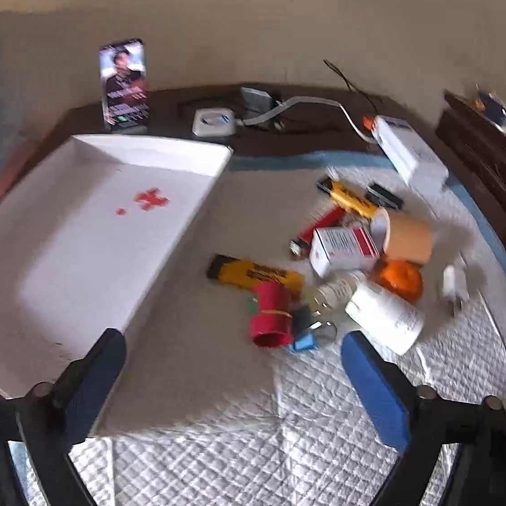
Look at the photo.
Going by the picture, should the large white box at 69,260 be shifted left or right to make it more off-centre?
left
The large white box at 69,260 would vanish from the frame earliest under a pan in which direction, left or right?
right
